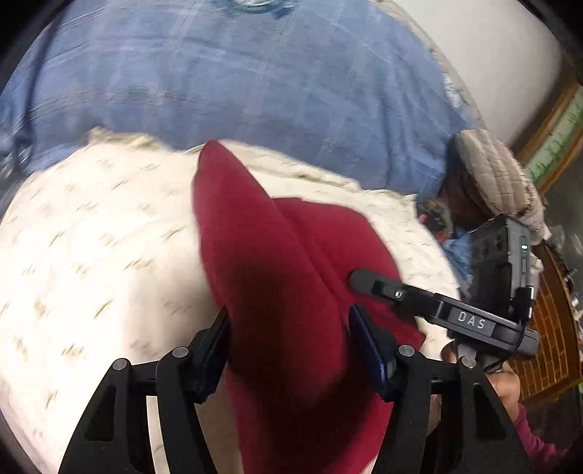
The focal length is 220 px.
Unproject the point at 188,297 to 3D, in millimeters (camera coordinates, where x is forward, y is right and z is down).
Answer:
(190, -98, 47)

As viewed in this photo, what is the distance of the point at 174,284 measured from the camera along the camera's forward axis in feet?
0.624

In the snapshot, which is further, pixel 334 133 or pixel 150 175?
pixel 334 133

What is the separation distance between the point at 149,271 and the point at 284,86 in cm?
30.1

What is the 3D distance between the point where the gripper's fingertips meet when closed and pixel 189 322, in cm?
10.8

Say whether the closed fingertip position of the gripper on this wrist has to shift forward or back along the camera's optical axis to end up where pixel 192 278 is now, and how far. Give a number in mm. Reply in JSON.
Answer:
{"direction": "forward", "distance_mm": 73}

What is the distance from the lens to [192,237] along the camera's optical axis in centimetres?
23.1

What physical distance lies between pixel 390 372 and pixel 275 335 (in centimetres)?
5.0

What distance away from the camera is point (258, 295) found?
0.346 ft

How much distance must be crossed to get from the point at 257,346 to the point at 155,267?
0.513 feet

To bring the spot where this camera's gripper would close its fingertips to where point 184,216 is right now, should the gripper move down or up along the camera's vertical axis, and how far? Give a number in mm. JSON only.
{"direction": "up", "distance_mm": 71}

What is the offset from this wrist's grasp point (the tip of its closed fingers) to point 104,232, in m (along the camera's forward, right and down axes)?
(0.043, -0.197, -0.050)

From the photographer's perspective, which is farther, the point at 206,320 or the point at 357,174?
the point at 357,174

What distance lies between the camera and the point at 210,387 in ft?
0.230

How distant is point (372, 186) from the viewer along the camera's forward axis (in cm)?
49.4

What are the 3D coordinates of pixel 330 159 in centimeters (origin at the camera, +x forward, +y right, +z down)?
(40.7, 7.2, -16.8)

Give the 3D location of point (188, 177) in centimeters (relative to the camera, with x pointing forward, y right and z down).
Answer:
(27.2, -14.2, -9.5)

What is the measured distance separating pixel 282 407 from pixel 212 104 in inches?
13.24

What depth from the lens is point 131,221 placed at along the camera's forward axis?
19.9 cm

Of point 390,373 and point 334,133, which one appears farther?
point 334,133

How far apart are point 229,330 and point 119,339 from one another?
0.130 metres

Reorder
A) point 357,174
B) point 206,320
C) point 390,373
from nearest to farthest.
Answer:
point 390,373
point 206,320
point 357,174

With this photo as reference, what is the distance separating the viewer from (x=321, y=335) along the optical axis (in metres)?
0.093

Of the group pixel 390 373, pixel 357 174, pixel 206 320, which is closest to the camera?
pixel 390 373

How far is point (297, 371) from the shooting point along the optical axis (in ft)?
0.272

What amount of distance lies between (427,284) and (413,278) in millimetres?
50

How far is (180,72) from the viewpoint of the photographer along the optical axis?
204 millimetres
